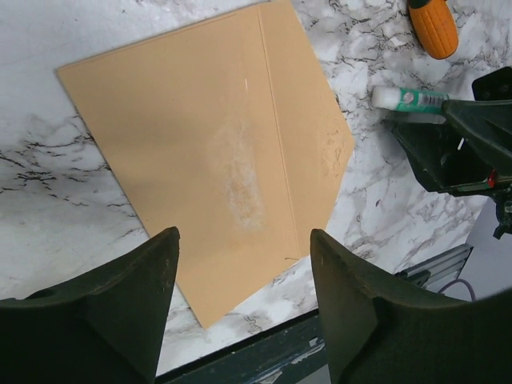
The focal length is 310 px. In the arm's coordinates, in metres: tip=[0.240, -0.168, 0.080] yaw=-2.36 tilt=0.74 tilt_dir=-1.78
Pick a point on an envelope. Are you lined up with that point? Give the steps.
Envelope: pixel (216, 160)
Spot straight below the gripper: (182, 185)
Gap right in the image: about 0.025 m
Gap up in the image: about 0.011 m
Image right, in the arm's axes = (cos(yaw), sin(yaw)) = (cos(-2.36), sin(-2.36)) = (-0.710, -0.704)
Image up, in the arm's axes = (-sin(yaw), cos(yaw)) = (0.704, -0.710)
Move = gap right * image right + gap up * image up = 0.025 * (-0.710, -0.704) + 0.011 * (0.704, -0.710) = (-0.010, -0.025) m
Target = tip + move = (0.240, -0.168) + (-0.010, -0.025) = (0.230, -0.193) m
Distance to move = sqrt((-0.010)^2 + (-0.025)^2) = 0.027 m
Lined up (within 0.02 m)? 0.027 >= 0.02, so no
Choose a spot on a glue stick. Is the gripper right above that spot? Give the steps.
Glue stick: pixel (408, 98)
Spot straight below the gripper: (182, 185)
Gap right in the image: about 0.210 m
Gap up in the image: about 0.033 m
Image right, in the arm's axes = (cos(yaw), sin(yaw)) = (cos(-2.36), sin(-2.36)) = (-0.710, -0.704)
Image up, in the arm's axes = (-sin(yaw), cos(yaw)) = (0.704, -0.710)
Move = gap right * image right + gap up * image up = 0.210 * (-0.710, -0.704) + 0.033 * (0.704, -0.710) = (-0.126, -0.171) m
Target = tip + move = (0.240, -0.168) + (-0.126, -0.171) = (0.114, -0.339) m
Distance to move = sqrt((-0.126)^2 + (-0.171)^2) = 0.212 m
Lined up (within 0.02 m)? 0.212 >= 0.02, so no
